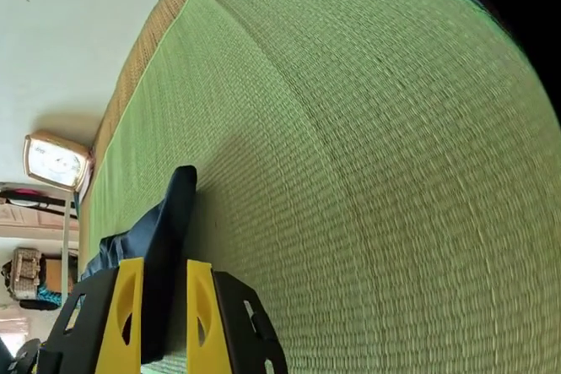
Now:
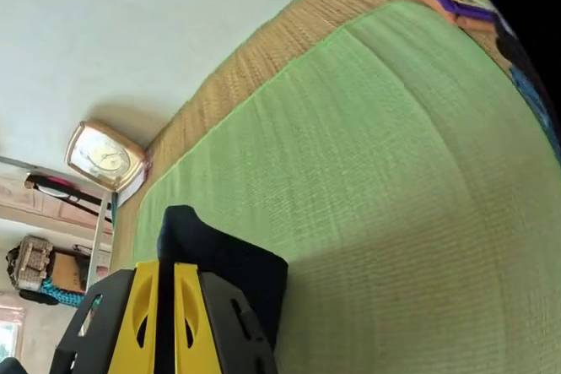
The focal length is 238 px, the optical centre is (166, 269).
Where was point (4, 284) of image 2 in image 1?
[4, 297]
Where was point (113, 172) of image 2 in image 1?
[68, 174]
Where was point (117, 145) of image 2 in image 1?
[63, 149]
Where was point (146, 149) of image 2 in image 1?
[90, 146]
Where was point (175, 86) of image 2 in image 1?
[97, 85]
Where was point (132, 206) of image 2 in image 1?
[86, 202]
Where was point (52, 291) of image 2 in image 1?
[49, 296]
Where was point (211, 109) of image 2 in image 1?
[122, 98]
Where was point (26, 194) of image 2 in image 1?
[4, 209]
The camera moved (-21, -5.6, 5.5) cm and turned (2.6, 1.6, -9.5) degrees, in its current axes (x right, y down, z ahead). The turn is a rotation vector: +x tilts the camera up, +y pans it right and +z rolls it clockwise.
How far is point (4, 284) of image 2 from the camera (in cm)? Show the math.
In image 1: (4, 297)
Lens distortion: too large to triangulate
Depth by eye ~ 261.5 cm
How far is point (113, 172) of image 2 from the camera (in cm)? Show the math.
In image 1: (68, 174)
Lens distortion: too large to triangulate
Depth by eye ~ 115.6 cm
